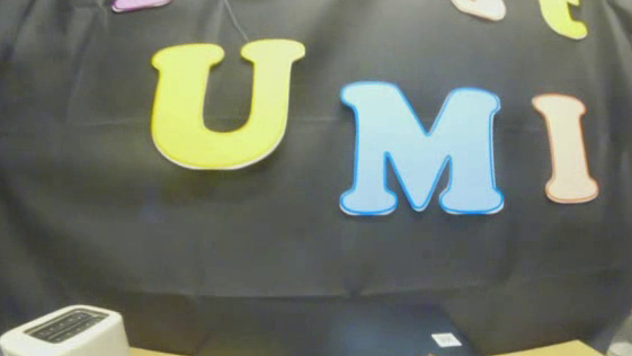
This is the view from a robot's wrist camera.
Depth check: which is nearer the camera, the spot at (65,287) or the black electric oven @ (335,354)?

the black electric oven @ (335,354)

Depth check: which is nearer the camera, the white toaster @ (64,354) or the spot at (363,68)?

the white toaster @ (64,354)

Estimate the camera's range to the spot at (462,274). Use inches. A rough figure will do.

approx. 28 in

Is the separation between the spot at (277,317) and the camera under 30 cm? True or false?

false

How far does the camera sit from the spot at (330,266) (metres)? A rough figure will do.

approx. 0.72 m

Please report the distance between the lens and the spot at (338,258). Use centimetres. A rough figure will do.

approx. 73 cm

